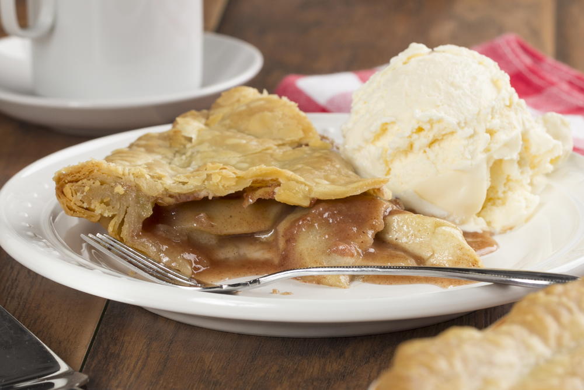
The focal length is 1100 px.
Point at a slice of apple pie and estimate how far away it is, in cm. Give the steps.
Position in the image: (250, 198)
Edges: (57, 172), (460, 233)
Size in the image = √((460 - 57)² + (233 - 172)²) = 408 px
True size ≈ 13.9 cm
Depth = focal length · true size / size in the image = 1100 · 13.9 / 408 = 37.5 cm
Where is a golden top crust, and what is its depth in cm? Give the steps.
Position in the image: (215, 161)
Edges: (56, 182), (383, 180)
Size in the image = √((383 - 56)² + (182 - 180)²) = 327 px
True size ≈ 11.6 cm
Depth = focal length · true size / size in the image = 1100 · 11.6 / 327 = 39.0 cm
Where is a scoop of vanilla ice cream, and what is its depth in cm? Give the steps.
Position in the image: (454, 138)
Edges: (355, 92), (543, 180)
Size in the image = √((543 - 355)² + (180 - 92)²) = 208 px
True size ≈ 7.5 cm
Depth = focal length · true size / size in the image = 1100 · 7.5 / 208 = 39.7 cm
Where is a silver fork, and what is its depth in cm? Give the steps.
Position in the image: (312, 271)
Edges: (81, 236), (575, 278)
Size in the image = √((575 - 81)² + (278 - 236)²) = 496 px
True size ≈ 15.1 cm
Depth = focal length · true size / size in the image = 1100 · 15.1 / 496 = 33.5 cm
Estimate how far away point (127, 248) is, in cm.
35.9
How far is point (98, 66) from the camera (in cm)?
51.8
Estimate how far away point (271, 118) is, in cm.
42.1
